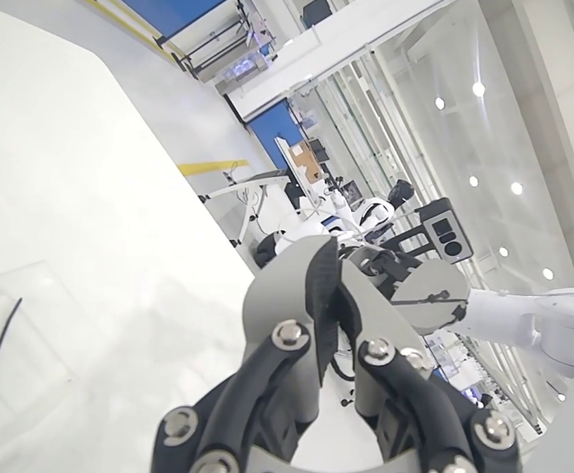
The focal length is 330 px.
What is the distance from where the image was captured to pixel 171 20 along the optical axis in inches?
157.15

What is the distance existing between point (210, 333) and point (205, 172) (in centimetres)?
285.7

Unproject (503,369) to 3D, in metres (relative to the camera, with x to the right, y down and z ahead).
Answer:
(3.605, 2.222, 4.856)

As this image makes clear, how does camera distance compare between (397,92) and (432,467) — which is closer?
(432,467)

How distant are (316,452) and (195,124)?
10.988 feet

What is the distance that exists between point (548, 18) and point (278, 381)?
159.32 inches

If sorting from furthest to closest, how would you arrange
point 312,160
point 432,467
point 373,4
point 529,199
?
1. point 529,199
2. point 373,4
3. point 312,160
4. point 432,467

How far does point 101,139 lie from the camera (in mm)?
535

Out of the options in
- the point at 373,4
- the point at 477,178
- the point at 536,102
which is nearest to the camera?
the point at 536,102

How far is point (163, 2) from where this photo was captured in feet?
11.94

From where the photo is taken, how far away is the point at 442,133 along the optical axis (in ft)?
17.98

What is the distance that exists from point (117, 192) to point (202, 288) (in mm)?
188

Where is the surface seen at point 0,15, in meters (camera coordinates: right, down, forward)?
(-0.380, -0.292, 0.466)

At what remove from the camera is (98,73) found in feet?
2.15

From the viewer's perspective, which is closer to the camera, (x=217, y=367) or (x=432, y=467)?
(x=432, y=467)

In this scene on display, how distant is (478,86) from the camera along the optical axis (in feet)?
13.54

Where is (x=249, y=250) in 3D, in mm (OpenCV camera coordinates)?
(-329, 126, 2992)

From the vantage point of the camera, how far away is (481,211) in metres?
5.53

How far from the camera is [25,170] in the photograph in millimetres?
364

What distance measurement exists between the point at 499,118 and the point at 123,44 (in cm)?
434.1

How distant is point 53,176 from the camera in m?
0.40

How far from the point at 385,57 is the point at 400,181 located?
12.108ft

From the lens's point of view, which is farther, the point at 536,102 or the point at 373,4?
the point at 373,4
